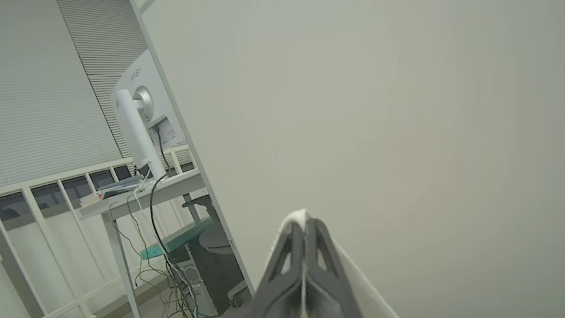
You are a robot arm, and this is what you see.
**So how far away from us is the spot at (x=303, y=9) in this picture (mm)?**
697mm

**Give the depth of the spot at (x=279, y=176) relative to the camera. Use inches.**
32.7in

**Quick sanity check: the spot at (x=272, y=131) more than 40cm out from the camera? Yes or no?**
yes

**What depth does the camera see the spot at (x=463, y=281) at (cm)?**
62.7cm

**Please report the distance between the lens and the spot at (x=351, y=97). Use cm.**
68.1cm

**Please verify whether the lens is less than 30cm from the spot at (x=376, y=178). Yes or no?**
no

